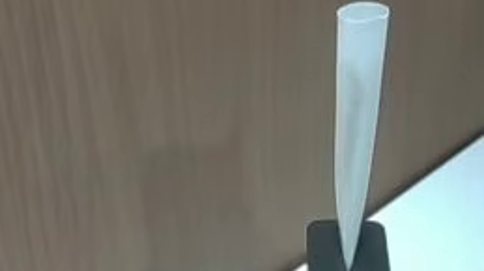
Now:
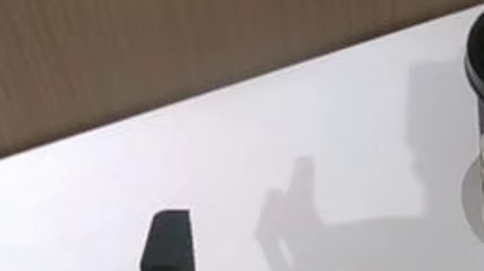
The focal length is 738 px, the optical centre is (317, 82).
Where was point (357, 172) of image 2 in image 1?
out of view
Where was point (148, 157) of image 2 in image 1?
out of view
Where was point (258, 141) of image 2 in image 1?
out of view
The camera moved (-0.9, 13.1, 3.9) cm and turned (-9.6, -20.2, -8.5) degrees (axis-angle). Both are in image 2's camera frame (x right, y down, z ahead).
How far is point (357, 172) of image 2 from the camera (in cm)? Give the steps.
Same point in image 1: out of view, so can't triangulate
Depth by eye ≈ 35.0 cm
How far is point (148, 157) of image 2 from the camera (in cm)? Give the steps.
Same point in image 1: out of view, so can't triangulate
Depth by eye ≈ 36.6 cm
